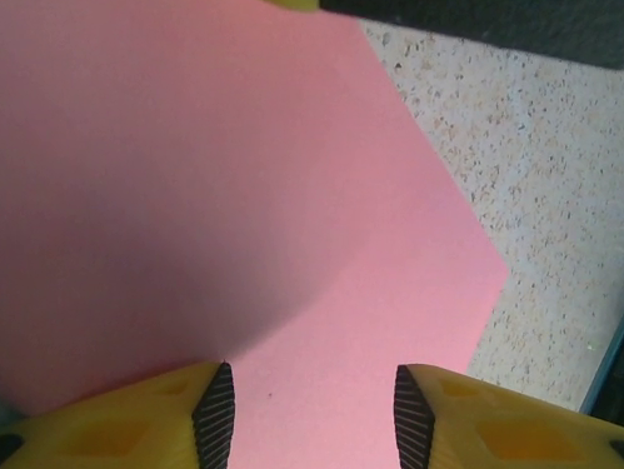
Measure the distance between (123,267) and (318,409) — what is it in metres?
0.065

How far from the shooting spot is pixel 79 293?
0.247 feet

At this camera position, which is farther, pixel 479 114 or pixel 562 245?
pixel 562 245

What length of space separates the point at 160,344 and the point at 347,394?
60 millimetres

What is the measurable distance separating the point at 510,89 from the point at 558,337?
5.93 inches

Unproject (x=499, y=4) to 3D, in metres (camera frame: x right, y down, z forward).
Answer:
(0.018, -0.022, 0.045)

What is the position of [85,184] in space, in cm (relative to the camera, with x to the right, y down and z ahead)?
(-3.4, -0.8, 7.3)

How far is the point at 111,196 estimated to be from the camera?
76mm

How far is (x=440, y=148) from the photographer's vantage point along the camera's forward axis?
14.3 cm

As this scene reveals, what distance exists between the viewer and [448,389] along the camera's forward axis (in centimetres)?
7.9

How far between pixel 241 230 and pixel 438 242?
77mm

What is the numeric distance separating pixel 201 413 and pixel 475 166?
4.84 inches

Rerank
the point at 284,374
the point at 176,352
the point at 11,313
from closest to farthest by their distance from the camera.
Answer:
the point at 11,313 → the point at 176,352 → the point at 284,374

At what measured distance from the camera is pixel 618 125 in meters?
0.279

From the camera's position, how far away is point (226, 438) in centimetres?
9.0

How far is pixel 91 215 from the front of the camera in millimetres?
74

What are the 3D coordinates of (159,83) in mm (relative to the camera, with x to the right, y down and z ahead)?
(-25, -25, 78)

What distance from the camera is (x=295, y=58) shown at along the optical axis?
0.097 metres

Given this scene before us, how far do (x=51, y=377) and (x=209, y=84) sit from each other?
0.176ft

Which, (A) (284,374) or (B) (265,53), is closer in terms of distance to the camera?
(B) (265,53)

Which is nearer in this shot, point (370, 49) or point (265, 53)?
point (265, 53)

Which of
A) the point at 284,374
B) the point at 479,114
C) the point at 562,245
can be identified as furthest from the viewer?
the point at 562,245

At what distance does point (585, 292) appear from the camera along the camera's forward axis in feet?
0.938
